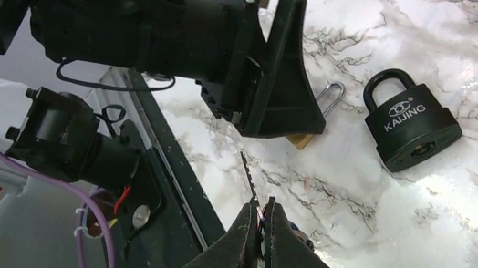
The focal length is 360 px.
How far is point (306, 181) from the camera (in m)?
0.32
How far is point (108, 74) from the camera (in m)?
0.67
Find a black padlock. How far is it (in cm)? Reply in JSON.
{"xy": [410, 127], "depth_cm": 25.2}
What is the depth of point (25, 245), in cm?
58.1
